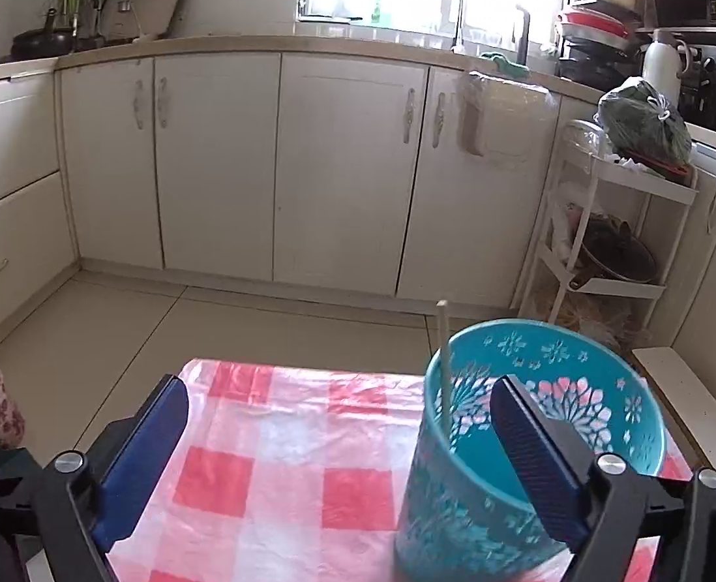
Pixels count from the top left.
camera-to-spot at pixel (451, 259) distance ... 1.129 meters
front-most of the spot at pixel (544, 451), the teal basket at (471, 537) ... The spot at pixel (544, 451)
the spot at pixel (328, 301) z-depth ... 1.235 meters
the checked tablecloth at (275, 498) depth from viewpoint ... 0.266 meters
